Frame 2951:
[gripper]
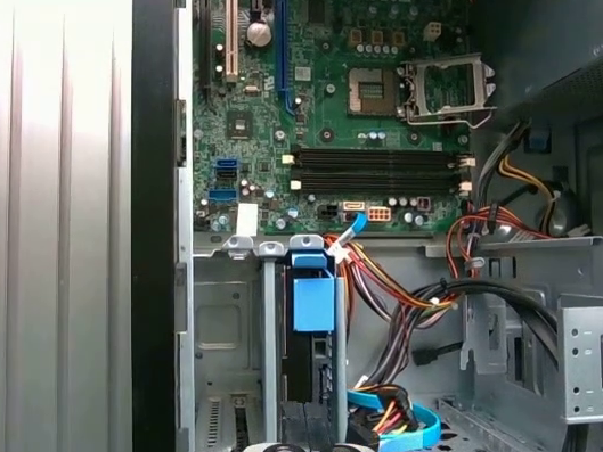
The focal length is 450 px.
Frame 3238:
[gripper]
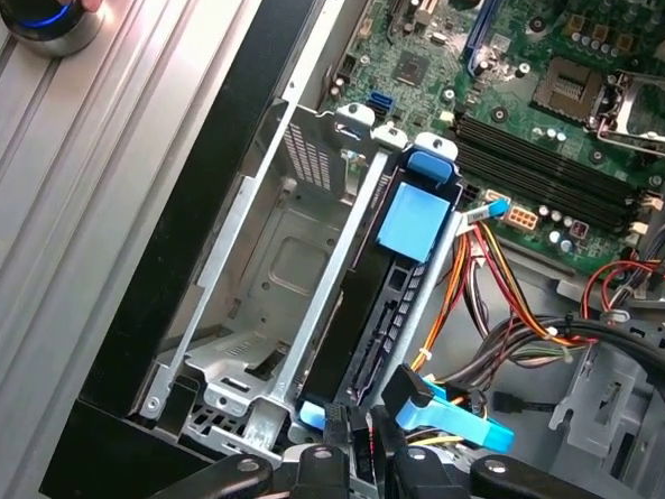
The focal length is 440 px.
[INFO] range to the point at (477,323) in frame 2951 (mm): 341
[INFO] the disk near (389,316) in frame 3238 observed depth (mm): 176
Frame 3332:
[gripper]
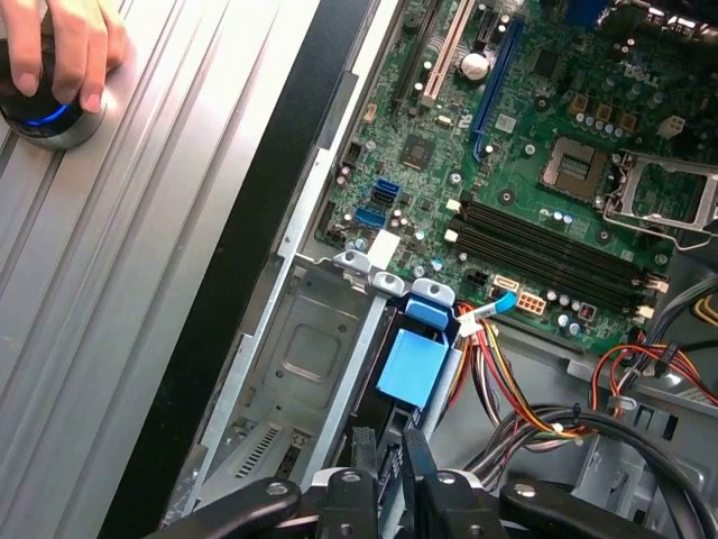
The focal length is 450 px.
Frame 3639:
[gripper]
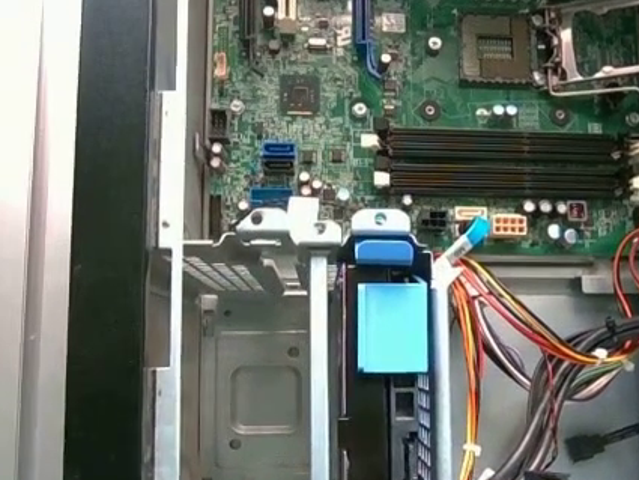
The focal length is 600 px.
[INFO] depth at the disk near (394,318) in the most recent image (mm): 171
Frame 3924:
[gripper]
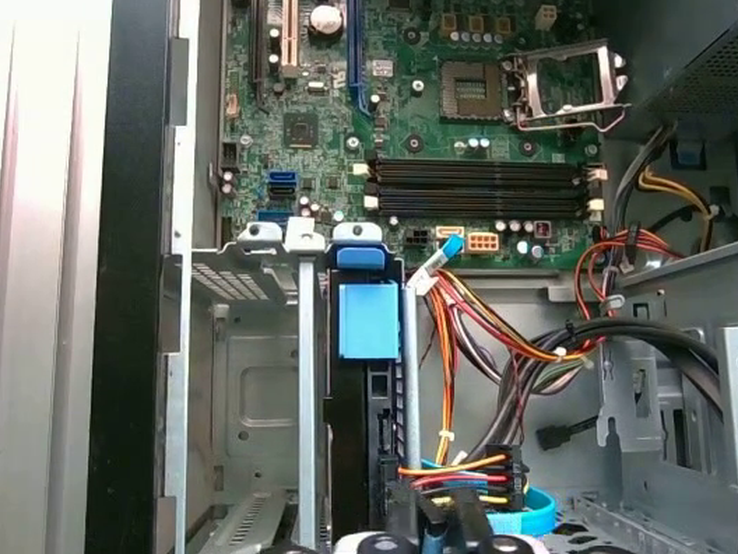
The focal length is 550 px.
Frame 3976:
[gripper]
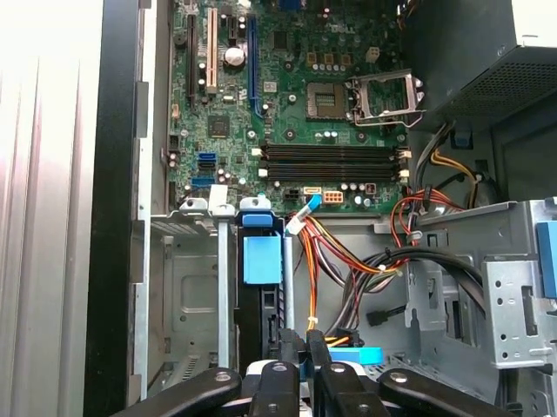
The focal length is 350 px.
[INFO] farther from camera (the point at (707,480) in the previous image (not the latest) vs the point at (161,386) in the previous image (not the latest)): point at (707,480) in the previous image (not the latest)
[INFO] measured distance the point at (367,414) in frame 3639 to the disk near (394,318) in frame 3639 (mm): 29
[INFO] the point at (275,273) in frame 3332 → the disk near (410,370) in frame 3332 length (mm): 65
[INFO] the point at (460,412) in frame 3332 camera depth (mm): 328
